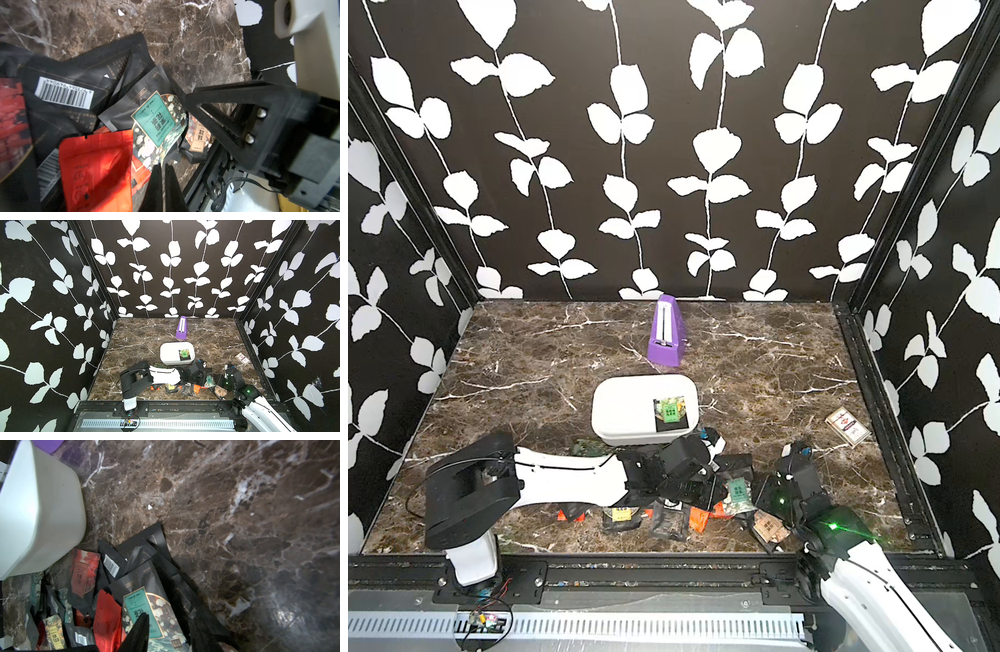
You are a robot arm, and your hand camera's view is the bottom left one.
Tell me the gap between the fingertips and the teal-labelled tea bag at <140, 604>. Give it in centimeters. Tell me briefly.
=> Looks like 4.4 cm.
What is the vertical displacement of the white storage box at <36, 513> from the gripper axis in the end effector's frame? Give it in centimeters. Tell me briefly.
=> 5.9 cm up in the wrist view.
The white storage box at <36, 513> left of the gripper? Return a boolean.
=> true
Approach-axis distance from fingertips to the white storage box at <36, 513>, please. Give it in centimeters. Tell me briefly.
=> 8.2 cm along the approach axis.
